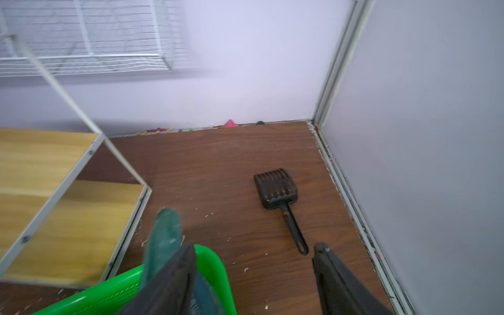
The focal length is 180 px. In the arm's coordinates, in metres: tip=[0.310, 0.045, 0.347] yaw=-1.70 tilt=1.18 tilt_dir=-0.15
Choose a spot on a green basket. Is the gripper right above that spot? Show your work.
Green basket: at (102, 300)
Going straight down, the gripper lands at: (246, 299)
Error right in the picture ≈ -0.221 m
Error up in the picture ≈ -0.009 m
Picture right, in the arm's axes = (cos(yaw), sin(yaw)) = (cos(-1.70), sin(-1.70)) = (-0.129, -0.992)
Picture up, in the arm's axes = (-sin(yaw), cos(yaw)) = (0.992, -0.129)
Move = error right × picture right + error up × picture up = -0.221 × (-0.129, -0.992) + (-0.009) × (0.992, -0.129) = (0.020, 0.220) m
Goal = tip + move = (0.310, 0.045) + (0.020, 0.220) = (0.330, 0.265) m
Distance to move = √(0.020² + 0.220²) = 0.221 m
Lined up (within 0.02 m)? 0.221 ≥ 0.02, so no
